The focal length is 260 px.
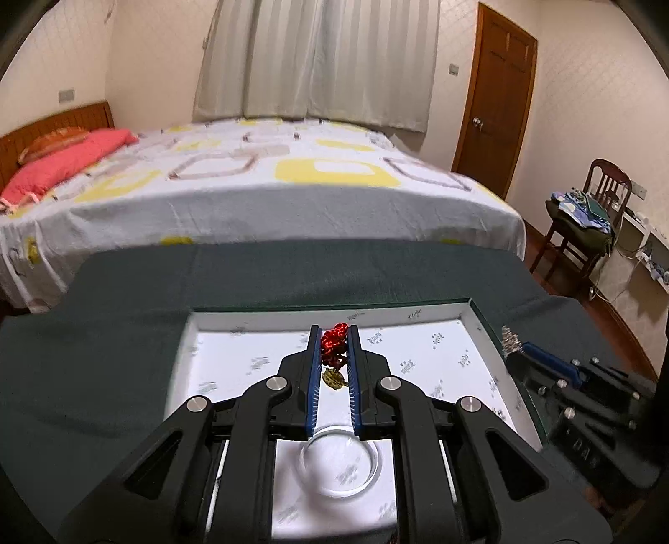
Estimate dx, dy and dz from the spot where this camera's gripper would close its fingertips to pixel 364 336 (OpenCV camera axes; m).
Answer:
(0.033, 0.037, 0.145)

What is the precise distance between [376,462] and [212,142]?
3.470 ft

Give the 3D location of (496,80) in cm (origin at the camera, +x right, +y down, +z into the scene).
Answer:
(139.9, -164.5, 143.9)

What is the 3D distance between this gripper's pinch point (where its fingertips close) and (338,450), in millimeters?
121

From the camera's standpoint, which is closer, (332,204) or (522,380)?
(522,380)

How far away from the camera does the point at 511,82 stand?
1.437 m

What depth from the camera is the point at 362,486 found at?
5.71 inches

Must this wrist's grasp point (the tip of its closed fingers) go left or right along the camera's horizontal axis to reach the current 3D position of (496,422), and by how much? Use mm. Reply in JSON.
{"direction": "right", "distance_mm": 44}

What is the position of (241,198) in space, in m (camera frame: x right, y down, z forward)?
(-0.166, -0.129, 0.430)

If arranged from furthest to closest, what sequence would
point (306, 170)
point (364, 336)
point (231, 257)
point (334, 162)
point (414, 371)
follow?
point (334, 162), point (306, 170), point (231, 257), point (364, 336), point (414, 371)

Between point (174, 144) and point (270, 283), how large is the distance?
0.921m

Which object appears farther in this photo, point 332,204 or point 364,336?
point 332,204

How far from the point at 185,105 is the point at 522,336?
2105 mm

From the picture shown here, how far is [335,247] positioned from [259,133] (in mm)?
873

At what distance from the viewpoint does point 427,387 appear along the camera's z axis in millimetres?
228

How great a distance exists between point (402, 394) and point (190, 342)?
233 mm

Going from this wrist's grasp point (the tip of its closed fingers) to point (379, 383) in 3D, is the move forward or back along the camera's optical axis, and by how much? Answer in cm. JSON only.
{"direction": "back", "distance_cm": 5.7}

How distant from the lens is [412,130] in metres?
1.673

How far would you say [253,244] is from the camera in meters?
0.431

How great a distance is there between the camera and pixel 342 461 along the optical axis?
167 mm

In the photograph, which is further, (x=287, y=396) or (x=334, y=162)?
(x=334, y=162)

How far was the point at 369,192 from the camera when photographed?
1.514 feet

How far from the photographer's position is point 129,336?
0.738 ft

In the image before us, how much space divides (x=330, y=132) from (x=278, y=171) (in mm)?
796

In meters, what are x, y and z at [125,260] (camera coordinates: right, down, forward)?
(-0.386, -0.018, 0.359)

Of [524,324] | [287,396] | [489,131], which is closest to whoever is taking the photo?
[287,396]

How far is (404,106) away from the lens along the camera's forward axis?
1.529 metres
